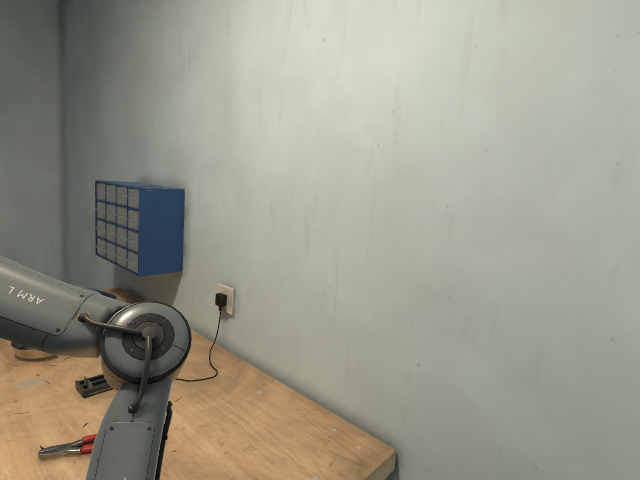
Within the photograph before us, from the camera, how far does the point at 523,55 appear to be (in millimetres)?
646

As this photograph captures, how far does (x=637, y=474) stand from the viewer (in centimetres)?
57.8

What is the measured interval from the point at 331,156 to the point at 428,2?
0.364 meters

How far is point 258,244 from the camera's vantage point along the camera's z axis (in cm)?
113.4

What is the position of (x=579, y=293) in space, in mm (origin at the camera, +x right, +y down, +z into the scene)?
(408, 84, 613)

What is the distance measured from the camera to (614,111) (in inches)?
22.47

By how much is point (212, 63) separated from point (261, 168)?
417 mm

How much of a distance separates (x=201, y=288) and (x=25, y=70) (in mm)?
1739

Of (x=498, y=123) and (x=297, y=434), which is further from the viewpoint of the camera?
(x=297, y=434)

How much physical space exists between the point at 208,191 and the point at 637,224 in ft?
3.647

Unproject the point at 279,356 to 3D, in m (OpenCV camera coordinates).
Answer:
(-0.114, 0.329, 1.101)

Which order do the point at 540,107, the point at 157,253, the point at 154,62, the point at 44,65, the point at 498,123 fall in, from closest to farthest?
the point at 540,107 < the point at 498,123 < the point at 157,253 < the point at 154,62 < the point at 44,65

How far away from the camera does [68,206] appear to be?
7.464ft

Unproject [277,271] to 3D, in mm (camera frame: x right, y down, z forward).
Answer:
(-118, 88, 1086)

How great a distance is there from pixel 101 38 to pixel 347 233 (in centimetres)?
167.8

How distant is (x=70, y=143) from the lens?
218.7cm

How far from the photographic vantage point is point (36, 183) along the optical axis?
2196 millimetres

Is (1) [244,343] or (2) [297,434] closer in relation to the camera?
(2) [297,434]

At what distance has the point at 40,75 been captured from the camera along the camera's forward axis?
6.995ft

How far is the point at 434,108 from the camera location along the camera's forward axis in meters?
0.754

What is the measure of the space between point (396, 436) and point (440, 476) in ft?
0.366

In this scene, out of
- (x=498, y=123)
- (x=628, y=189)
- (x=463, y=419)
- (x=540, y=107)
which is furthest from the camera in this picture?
(x=463, y=419)

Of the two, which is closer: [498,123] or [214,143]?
[498,123]
